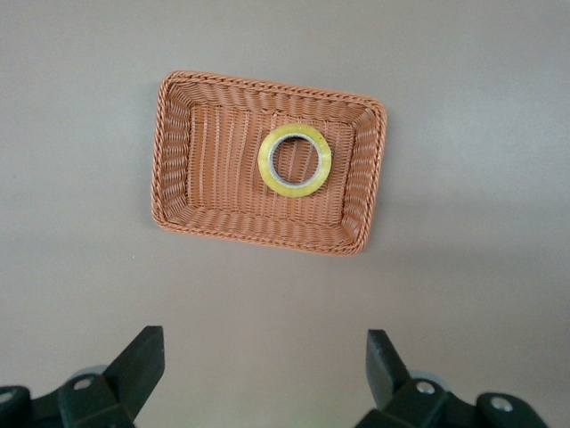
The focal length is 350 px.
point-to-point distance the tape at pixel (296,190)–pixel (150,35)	34.7 centimetres
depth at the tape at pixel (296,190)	56.2 centimetres
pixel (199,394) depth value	66.3 centimetres
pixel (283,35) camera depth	55.6 centimetres
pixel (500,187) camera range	58.7 centimetres
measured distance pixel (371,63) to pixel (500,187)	30.5 centimetres
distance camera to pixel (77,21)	55.7 centimetres
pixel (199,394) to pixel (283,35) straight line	66.6 centimetres
